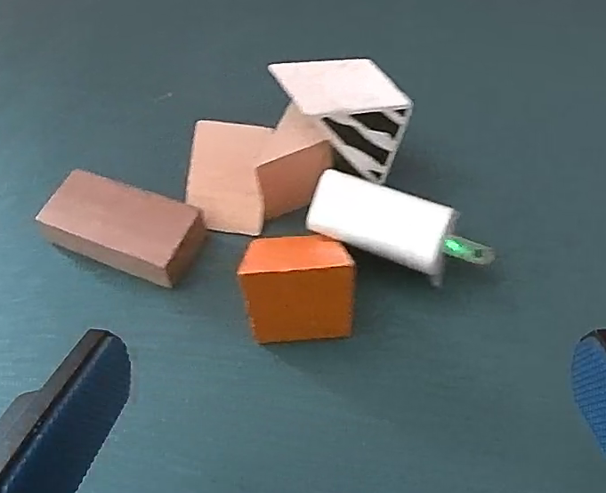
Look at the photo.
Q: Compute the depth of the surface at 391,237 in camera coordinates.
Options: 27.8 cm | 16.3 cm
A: 16.3 cm
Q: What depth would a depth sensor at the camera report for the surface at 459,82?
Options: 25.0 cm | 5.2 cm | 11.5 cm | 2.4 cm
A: 25.0 cm
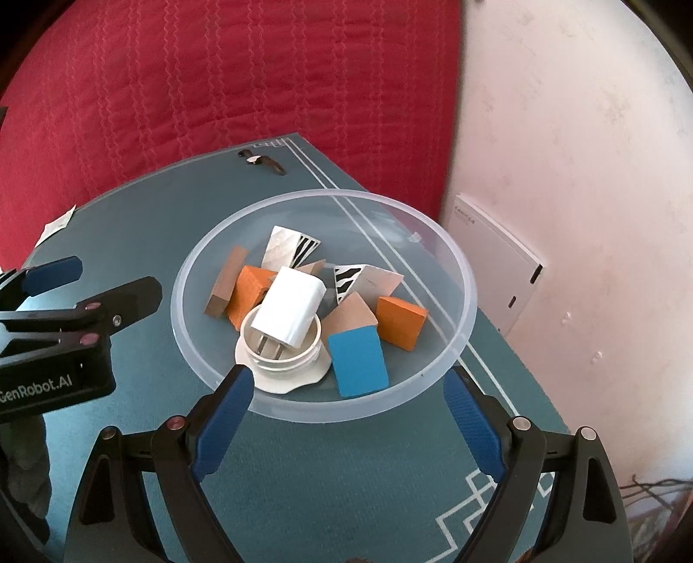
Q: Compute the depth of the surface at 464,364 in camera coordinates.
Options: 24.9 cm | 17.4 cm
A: 17.4 cm
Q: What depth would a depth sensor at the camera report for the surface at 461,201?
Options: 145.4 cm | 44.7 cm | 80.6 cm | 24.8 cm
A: 80.6 cm
